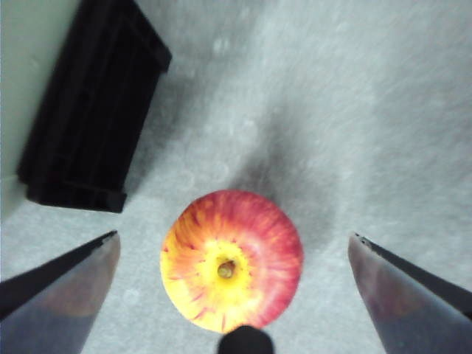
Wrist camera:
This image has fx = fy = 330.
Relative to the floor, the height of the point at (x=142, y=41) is 3.9 cm.
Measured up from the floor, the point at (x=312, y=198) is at 0.0 cm.
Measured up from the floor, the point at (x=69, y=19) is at 8.3 cm.
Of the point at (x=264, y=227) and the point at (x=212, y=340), the point at (x=264, y=227) is higher.
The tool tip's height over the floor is 8.2 cm.
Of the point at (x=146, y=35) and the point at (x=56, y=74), the point at (x=146, y=35) is lower.
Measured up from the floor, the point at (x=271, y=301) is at 6.0 cm.
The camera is 21.7 cm above the floor.
